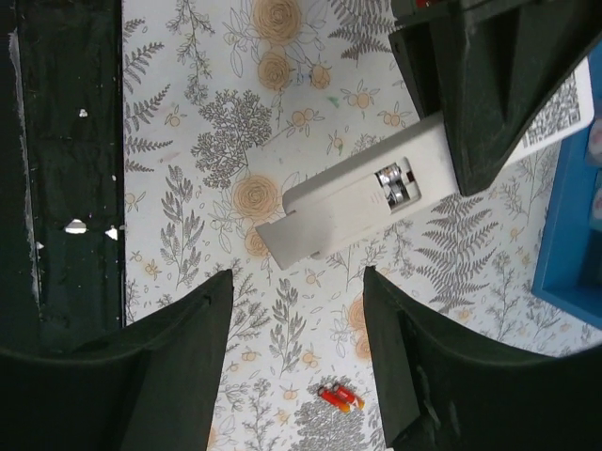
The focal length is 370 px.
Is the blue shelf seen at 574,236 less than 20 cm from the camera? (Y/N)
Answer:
N
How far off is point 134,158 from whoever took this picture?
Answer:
29 cm
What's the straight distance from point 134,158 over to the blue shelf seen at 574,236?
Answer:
46 cm
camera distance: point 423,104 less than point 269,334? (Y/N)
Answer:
Y
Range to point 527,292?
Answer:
44 cm
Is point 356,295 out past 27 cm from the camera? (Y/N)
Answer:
Y
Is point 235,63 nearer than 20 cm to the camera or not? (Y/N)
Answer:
N
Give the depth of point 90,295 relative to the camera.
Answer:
32 cm
